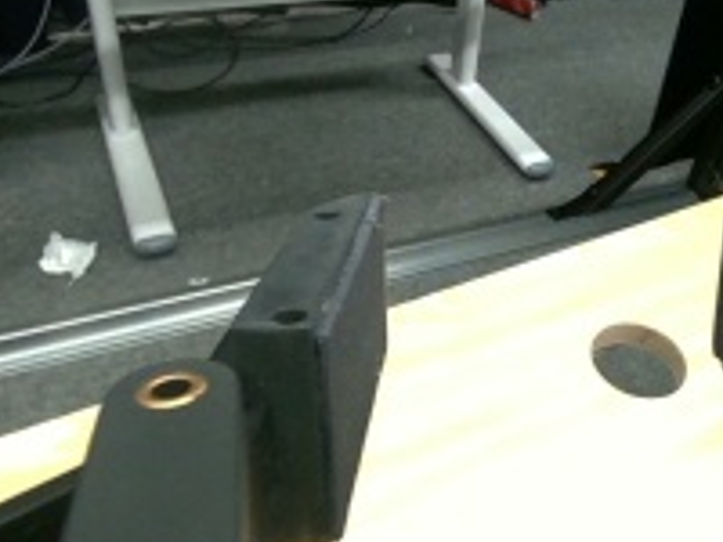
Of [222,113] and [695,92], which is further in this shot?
[222,113]

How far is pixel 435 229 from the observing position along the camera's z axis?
144.4 centimetres

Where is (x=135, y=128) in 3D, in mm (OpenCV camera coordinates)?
(-429, -278, 1578)

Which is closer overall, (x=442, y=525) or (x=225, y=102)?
(x=442, y=525)

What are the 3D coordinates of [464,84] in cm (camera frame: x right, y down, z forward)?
(23.9, -43.1, 178.2)

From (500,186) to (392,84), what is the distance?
440 mm

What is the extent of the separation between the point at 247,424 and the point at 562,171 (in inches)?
63.67

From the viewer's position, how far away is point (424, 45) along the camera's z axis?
1.995 m

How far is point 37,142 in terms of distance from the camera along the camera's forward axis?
1625mm

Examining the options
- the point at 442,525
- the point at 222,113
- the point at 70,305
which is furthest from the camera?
the point at 222,113

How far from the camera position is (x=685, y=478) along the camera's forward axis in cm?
34.1

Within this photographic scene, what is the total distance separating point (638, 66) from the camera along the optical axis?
1980mm

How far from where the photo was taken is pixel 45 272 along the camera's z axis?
1.351m

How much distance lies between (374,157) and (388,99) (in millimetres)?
236

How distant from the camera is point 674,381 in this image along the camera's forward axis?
0.381 m

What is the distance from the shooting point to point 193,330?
1237 millimetres

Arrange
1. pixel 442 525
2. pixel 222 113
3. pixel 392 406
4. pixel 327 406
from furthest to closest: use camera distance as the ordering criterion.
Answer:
1. pixel 222 113
2. pixel 392 406
3. pixel 442 525
4. pixel 327 406

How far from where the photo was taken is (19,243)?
55.25 inches

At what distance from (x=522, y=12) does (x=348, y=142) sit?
851 mm

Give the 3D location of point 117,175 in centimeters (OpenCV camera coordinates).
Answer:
(-43.0, -17.5, 147.5)

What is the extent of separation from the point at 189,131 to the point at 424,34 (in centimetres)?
72.3

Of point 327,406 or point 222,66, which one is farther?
point 222,66

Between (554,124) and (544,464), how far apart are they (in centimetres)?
150.8
